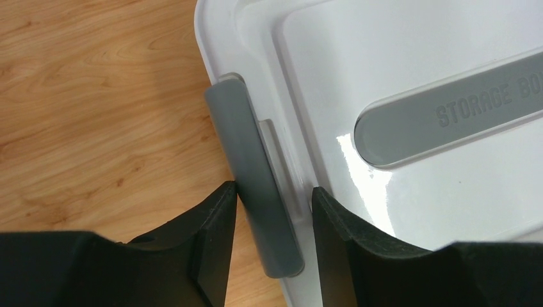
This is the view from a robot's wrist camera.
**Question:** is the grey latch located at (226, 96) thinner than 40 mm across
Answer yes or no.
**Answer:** yes

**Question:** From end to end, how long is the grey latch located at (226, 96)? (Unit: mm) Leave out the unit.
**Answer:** 105

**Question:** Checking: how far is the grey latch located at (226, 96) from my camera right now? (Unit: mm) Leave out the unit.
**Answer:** 136

